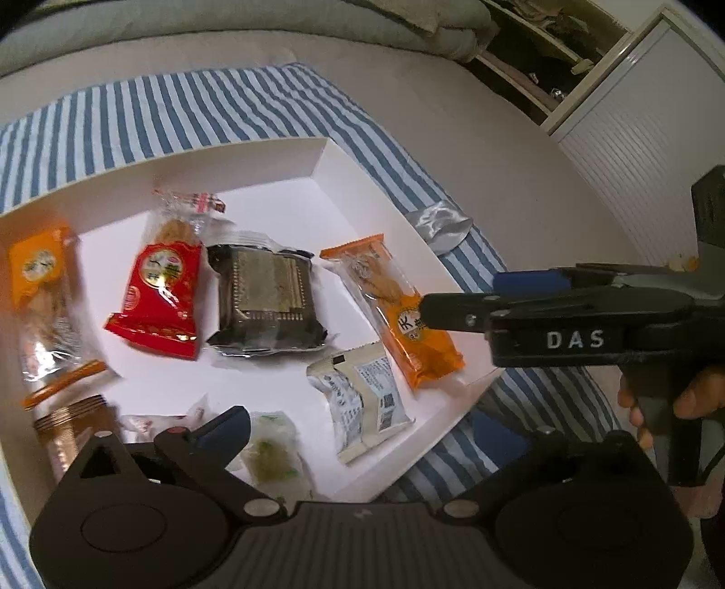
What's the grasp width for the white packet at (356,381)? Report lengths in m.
Approx. 0.047 metres.

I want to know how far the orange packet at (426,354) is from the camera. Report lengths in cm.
Approx. 24.6 centimetres.

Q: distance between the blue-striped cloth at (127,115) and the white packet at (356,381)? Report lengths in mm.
Approx. 399 millimetres.

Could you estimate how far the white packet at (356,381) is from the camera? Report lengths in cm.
Approx. 21.7 centimetres.

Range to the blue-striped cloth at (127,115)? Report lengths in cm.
Approx. 26.5 centimetres.

